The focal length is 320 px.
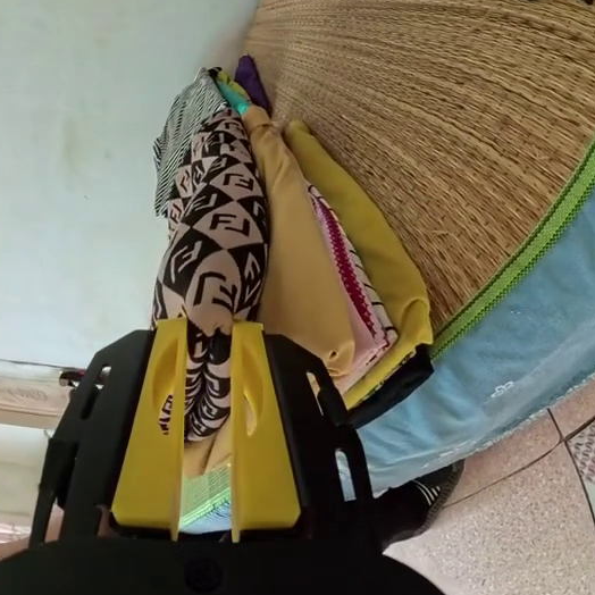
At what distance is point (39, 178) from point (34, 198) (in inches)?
3.73

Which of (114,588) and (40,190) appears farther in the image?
(40,190)

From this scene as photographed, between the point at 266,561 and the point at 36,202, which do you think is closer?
the point at 266,561

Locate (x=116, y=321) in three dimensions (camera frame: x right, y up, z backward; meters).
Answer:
(-1.016, -0.125, -1.612)

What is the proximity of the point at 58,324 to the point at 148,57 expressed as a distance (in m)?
1.469

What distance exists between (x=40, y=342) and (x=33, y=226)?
82.5cm

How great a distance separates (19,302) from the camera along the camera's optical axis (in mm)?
1292

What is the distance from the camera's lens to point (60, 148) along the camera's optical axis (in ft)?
3.205

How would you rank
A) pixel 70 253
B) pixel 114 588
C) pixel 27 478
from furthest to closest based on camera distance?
pixel 27 478
pixel 70 253
pixel 114 588

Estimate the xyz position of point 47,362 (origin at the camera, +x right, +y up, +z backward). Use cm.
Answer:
(-161.0, -40.4, -162.3)

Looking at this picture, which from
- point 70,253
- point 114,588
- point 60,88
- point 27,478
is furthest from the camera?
point 27,478

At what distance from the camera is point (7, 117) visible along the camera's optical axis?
79.5 centimetres

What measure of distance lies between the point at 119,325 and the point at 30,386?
1061 millimetres

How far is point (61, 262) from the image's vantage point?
1.269 metres

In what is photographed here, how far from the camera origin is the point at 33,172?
3.197ft

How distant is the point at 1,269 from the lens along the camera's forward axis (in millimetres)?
1137

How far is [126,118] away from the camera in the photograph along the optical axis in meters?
1.032

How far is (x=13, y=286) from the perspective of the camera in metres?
1.218

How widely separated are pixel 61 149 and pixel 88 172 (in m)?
0.149

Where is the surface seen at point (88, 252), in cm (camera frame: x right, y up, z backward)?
(-97.6, 23.9, -130.0)

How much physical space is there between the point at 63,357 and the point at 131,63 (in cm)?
172.9

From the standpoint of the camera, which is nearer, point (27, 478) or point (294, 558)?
point (294, 558)

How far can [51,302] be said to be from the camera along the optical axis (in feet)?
4.516
